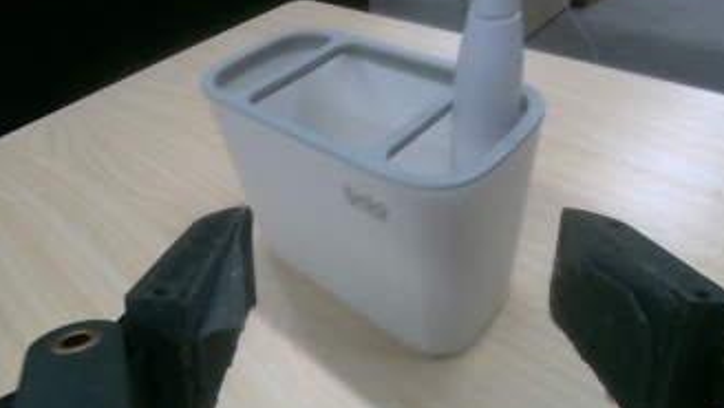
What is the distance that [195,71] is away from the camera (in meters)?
0.487

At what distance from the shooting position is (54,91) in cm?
80.2

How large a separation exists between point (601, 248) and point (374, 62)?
17.5 cm

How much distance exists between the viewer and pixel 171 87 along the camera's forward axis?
0.468 m

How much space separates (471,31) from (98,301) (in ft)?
0.835

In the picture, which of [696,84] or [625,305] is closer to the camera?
[625,305]

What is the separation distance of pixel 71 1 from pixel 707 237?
908 millimetres

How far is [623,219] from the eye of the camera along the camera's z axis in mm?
281

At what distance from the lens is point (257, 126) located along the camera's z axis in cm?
19.6

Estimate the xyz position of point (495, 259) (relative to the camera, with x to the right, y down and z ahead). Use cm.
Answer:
(5.5, 2.3, 19.9)

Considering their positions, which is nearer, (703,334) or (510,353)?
(703,334)

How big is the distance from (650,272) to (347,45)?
195 millimetres

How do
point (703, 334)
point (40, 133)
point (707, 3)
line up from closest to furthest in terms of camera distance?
1. point (703, 334)
2. point (40, 133)
3. point (707, 3)

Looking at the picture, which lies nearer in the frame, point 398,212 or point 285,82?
point 398,212

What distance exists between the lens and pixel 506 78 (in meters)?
0.160

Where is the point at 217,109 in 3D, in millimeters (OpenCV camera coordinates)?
(-64, -42, 213)

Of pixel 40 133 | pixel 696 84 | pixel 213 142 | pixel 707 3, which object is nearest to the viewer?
pixel 213 142

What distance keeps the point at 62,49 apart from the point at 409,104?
2.587 ft

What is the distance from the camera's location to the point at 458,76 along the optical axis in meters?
0.167

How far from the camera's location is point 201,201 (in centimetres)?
33.4

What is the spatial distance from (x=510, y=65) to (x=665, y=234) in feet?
0.581

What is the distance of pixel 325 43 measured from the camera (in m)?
0.247

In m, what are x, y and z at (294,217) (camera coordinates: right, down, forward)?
(-0.032, 0.006, 0.230)
